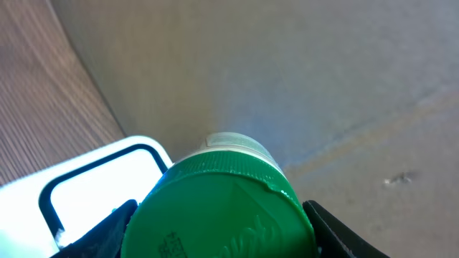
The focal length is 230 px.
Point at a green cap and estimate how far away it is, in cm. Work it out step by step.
Location: (219, 211)
Opposite edges: (140, 204), (299, 204)
Span in pixels = 299 - 140 = 159 px
Real span ≈ 4.6 cm
Depth = focal length × real span / span in pixels = 230 × 4.6 / 159 = 6.7 cm
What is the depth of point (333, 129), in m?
0.18
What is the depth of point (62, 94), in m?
0.26
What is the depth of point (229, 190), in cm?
6.5
